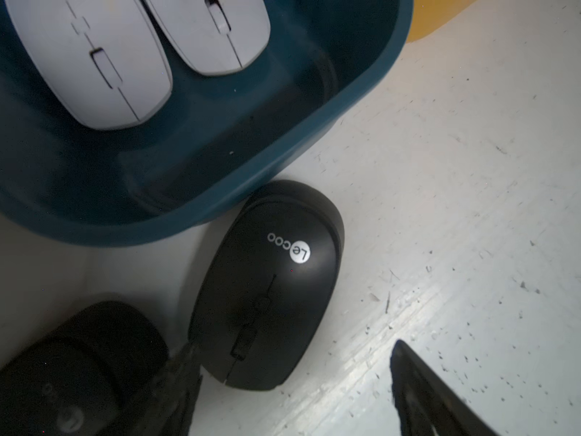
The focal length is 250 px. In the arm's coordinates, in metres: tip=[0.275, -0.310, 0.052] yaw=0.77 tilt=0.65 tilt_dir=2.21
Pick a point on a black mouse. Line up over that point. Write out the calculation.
Black mouse: pixel (268, 287)
Spot straight below the gripper: (290, 337)
Error right in the image ≈ -0.010 m
Error up in the image ≈ 0.022 m
Image right, in the arm's axes = (cos(yaw), sin(yaw)) = (cos(0.77), sin(0.77)) = (0.718, 0.696)
Image up, in the arm's axes = (-sin(yaw), cos(yaw)) = (-0.696, 0.718)
Move = error right × image right + error up × image up = -0.010 × (0.718, 0.696) + 0.022 × (-0.696, 0.718) = (-0.022, 0.009) m
Target = tip + move = (0.275, -0.310) + (-0.022, 0.009) = (0.253, -0.301) m
Length of the move = √((-0.022)² + 0.009²) = 0.024 m
Lined up before moving (within 0.02 m)? 0.024 ≥ 0.02, so no
